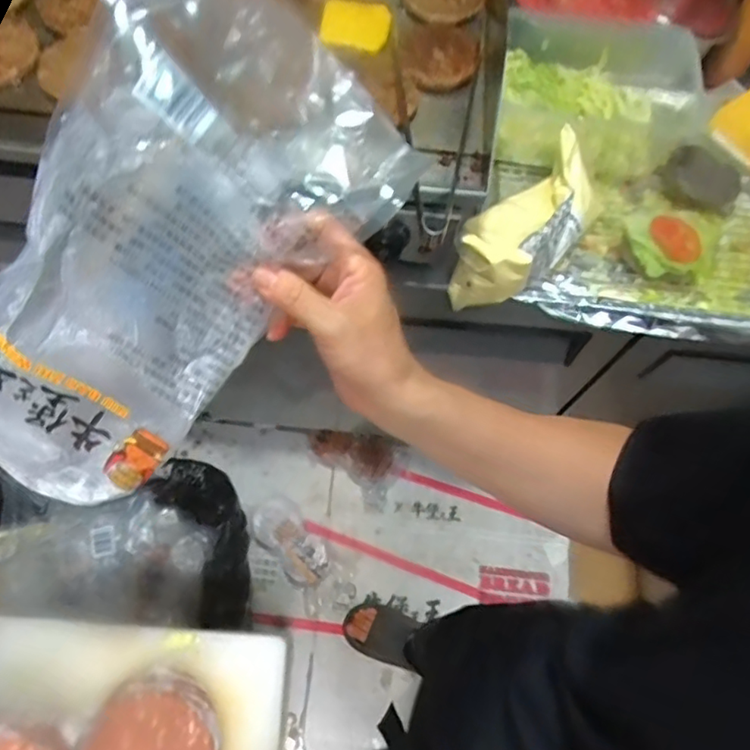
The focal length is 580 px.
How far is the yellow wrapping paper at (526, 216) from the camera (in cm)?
71.8
